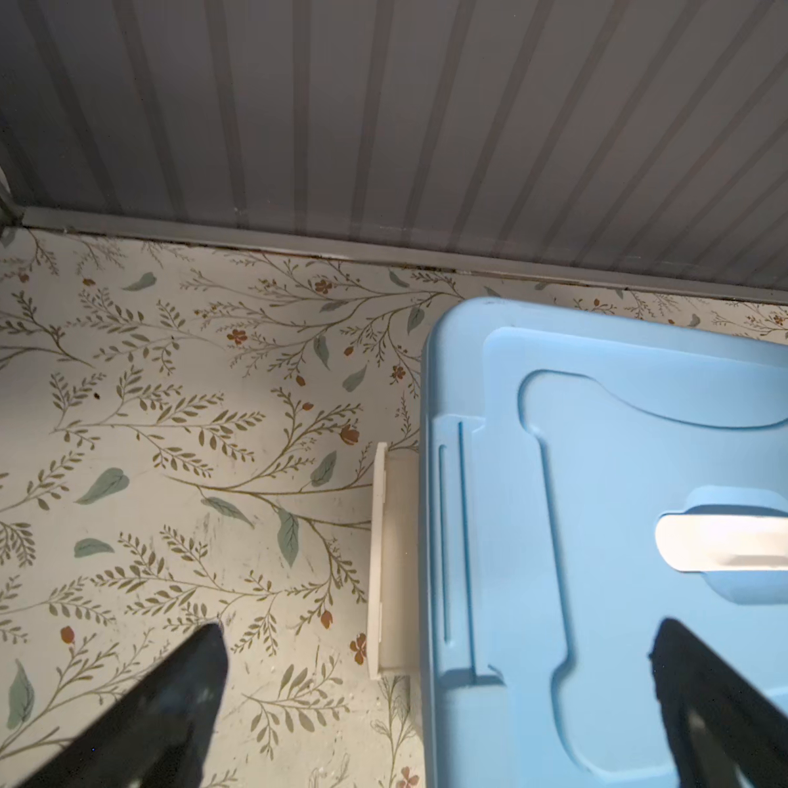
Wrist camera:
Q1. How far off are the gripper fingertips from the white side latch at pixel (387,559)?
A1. Roughly 0.102 m.

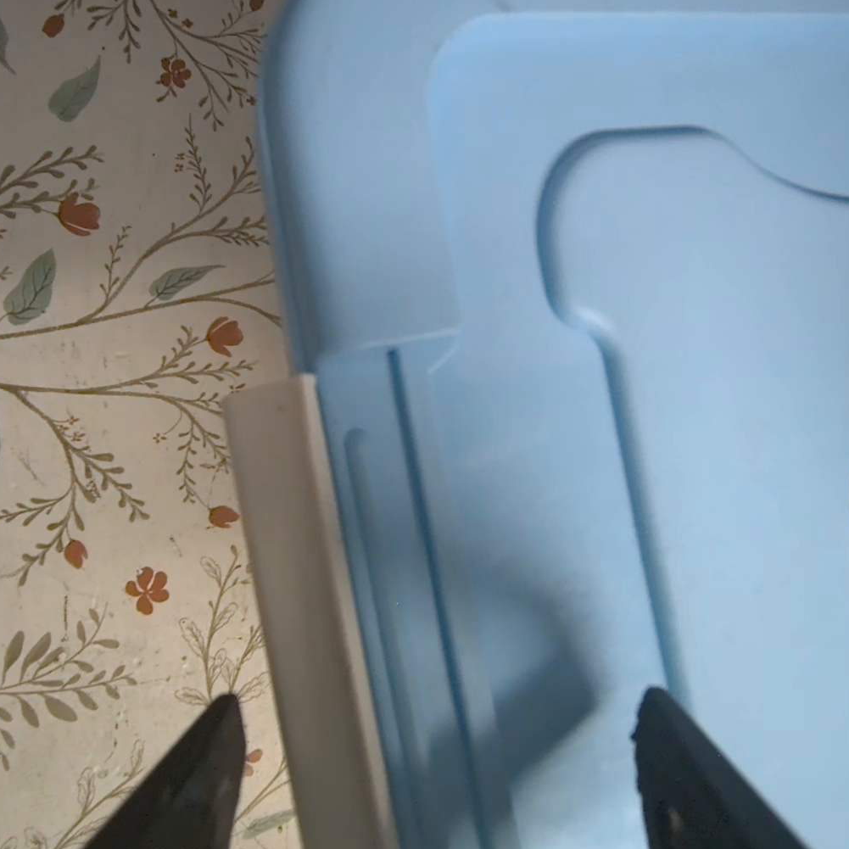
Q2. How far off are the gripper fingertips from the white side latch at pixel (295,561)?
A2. Roughly 0.035 m.

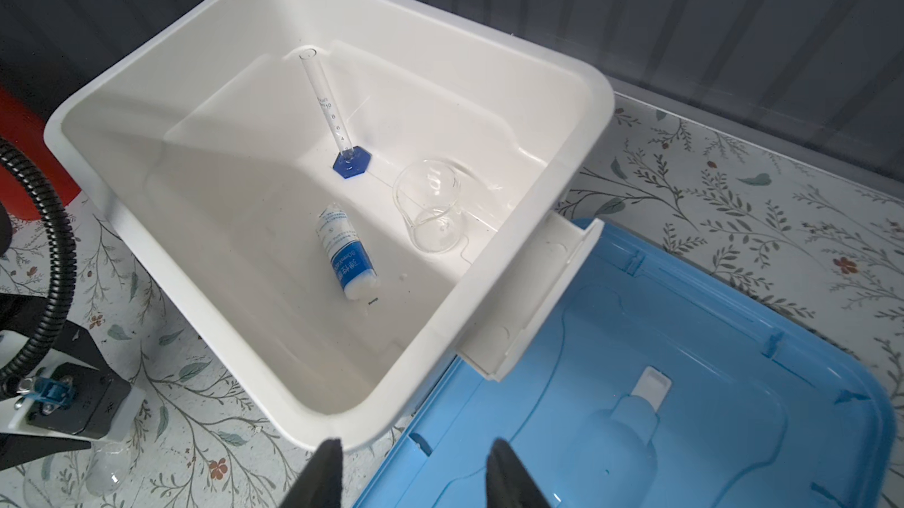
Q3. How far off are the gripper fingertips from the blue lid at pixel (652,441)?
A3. Roughly 0.257 m.

